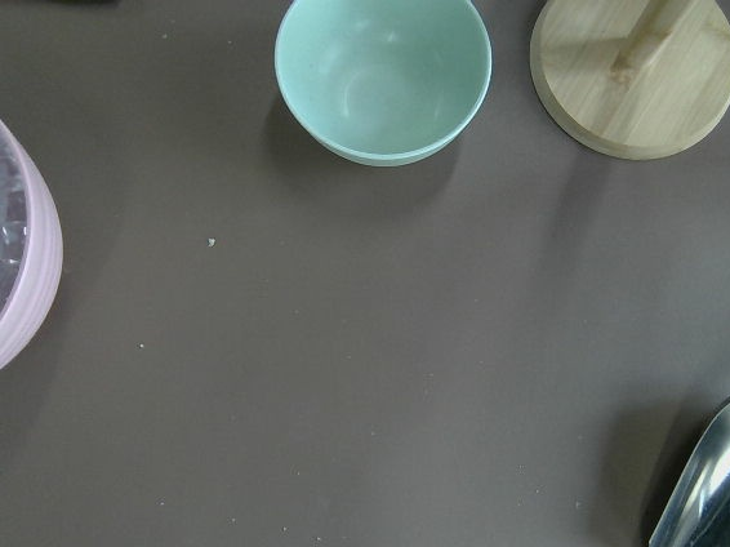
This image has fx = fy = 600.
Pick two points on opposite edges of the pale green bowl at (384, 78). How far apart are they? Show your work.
Real size ~ 12.8 cm
Edge pixels: (279, 83), (488, 83)
Apparent size = 488 - 279 = 209 px
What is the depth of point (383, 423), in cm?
39.0
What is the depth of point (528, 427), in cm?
39.3
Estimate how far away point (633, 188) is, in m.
0.422
